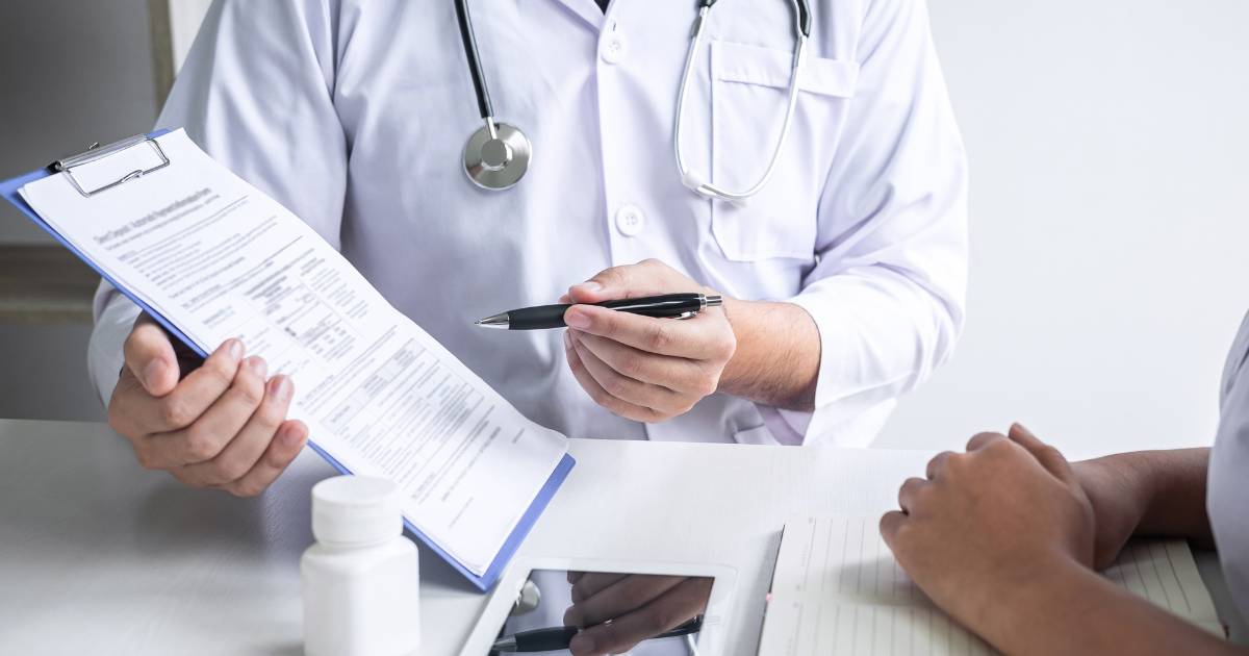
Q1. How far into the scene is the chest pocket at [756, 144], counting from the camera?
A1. Roughly 115.4 centimetres

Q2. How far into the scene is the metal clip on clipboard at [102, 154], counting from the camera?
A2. Roughly 85.1 centimetres

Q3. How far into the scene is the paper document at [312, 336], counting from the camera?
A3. Roughly 87.4 centimetres

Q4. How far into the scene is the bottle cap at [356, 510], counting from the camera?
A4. Roughly 72.5 centimetres

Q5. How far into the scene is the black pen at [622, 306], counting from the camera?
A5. Roughly 93.1 centimetres

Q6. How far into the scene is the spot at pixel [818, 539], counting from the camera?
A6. Roughly 86.4 centimetres

